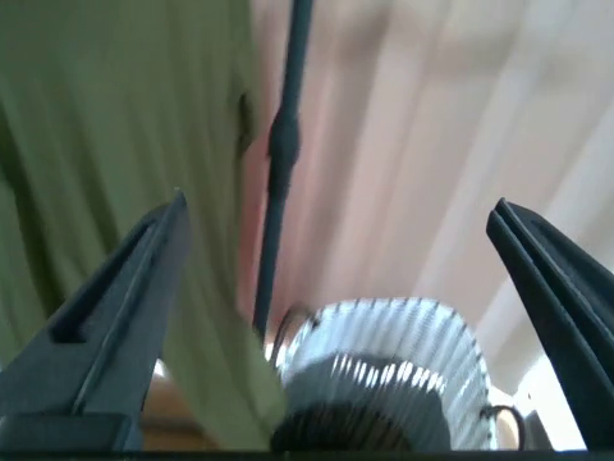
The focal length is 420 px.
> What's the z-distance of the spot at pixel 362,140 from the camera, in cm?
Around 69.2cm
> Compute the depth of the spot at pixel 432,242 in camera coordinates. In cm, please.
Around 86.6cm
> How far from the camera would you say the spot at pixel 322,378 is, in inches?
Around 33.2in
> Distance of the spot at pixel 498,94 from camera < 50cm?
No
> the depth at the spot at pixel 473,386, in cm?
Around 72.2cm
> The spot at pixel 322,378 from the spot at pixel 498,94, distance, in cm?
Around 61.3cm
